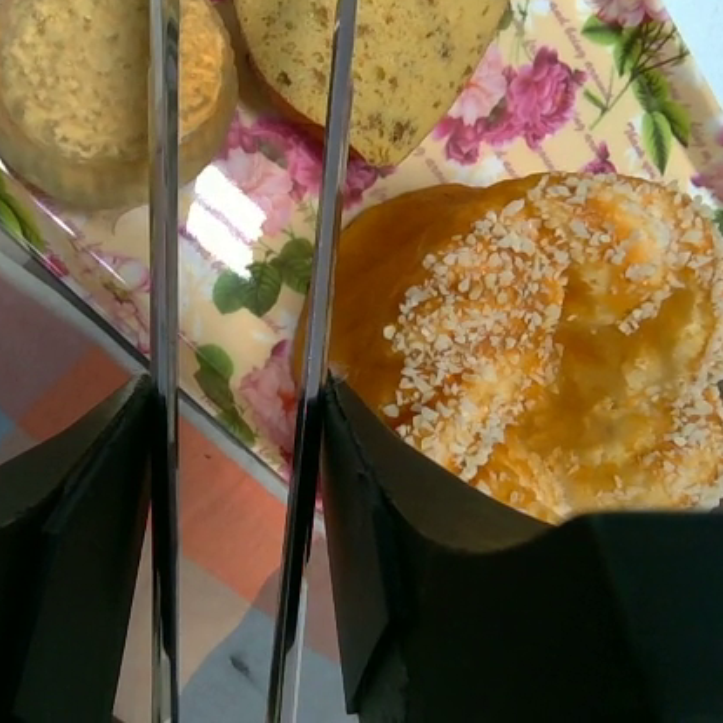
From which side of the photo should a sideways-moving cover start so that the round tan bun at (593, 391) stays visible longer than the bread at (60, 68), right or left? -> Left.
If the image were spun a whole turn in its own plane, would the round tan bun at (593, 391) lie to the left or right of the bread at (60, 68)? -> Right.
Sweeping a ruler's edge top-to-bottom across the picture, which object does it meet first, the round tan bun at (593, 391) or the bread at (60, 68)? -> The bread.
